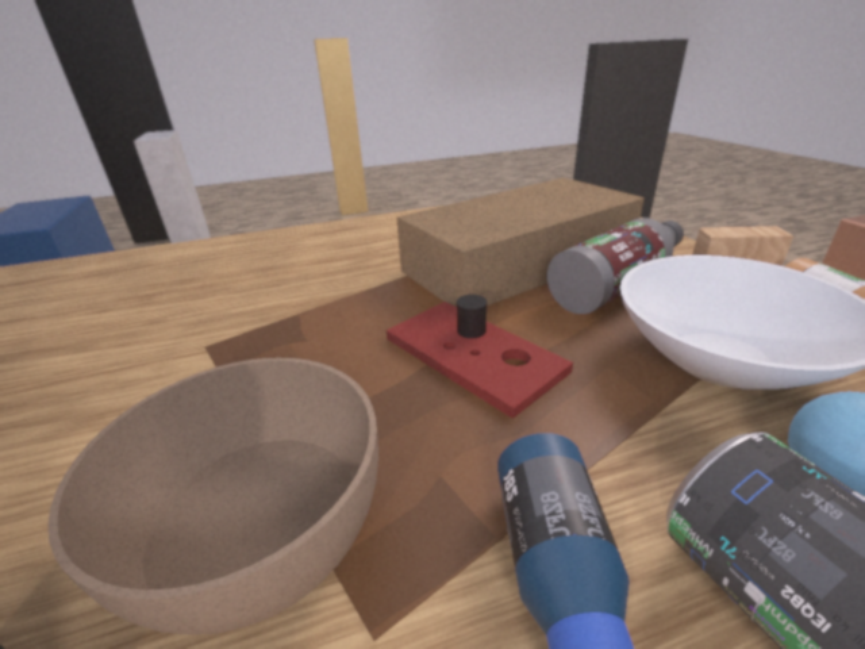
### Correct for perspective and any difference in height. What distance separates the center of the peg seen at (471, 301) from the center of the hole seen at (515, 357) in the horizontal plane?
5 cm

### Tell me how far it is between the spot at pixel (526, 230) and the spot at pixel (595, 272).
8 cm

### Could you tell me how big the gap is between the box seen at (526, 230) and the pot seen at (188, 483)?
18 cm

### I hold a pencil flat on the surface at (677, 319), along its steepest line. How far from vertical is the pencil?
50°

